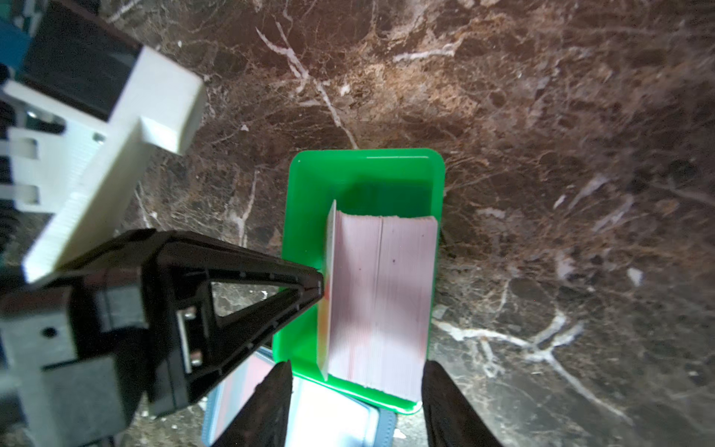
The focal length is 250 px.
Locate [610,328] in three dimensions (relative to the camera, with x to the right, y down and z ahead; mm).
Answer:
(140, 50, 136)

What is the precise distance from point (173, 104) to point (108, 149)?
2.6 centimetres

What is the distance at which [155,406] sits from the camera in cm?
8.7

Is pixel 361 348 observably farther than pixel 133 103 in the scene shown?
Yes

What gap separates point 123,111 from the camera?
86 millimetres

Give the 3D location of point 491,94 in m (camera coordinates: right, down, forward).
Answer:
(0.089, -0.082, 0.162)

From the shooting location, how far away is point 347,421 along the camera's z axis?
177 mm

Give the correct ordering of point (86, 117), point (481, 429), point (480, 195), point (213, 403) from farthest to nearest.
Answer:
1. point (213, 403)
2. point (480, 195)
3. point (86, 117)
4. point (481, 429)

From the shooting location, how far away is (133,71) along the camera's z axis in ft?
0.28

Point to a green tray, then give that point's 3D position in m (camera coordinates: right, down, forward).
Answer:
[295, 186], at (-0.038, -0.026, 0.163)

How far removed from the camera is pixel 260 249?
0.726 feet

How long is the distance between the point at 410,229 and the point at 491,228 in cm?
6.5

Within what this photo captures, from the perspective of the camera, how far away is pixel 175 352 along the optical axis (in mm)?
91

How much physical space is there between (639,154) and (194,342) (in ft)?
0.77

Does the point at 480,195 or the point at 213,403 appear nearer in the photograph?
the point at 480,195

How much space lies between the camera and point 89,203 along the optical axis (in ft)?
0.28

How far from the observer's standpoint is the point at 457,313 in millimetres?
163

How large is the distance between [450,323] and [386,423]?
0.08 meters
